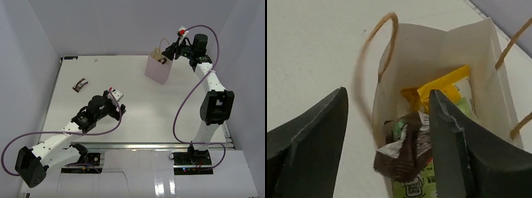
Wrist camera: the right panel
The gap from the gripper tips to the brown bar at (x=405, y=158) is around 65 millimetres.
